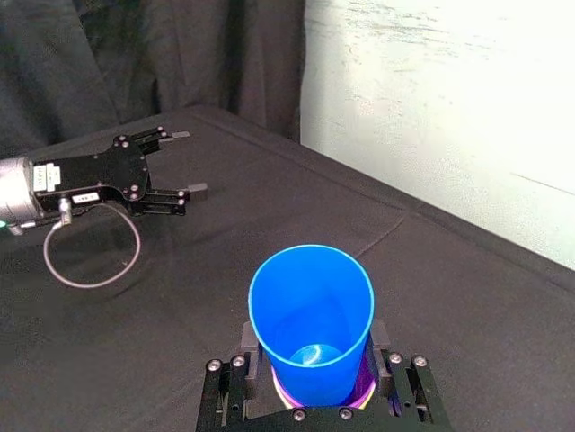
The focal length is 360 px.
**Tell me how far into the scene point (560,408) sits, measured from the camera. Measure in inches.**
10.8 inches from the camera.

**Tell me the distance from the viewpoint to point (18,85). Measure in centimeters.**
The depth is 62.3 centimeters.

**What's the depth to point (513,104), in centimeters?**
About 59.2 centimeters.

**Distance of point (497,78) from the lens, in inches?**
I'd say 23.4 inches.

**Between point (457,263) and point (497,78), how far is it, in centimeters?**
Somewhere around 38.4 centimeters.

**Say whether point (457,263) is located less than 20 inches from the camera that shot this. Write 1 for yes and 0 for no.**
1

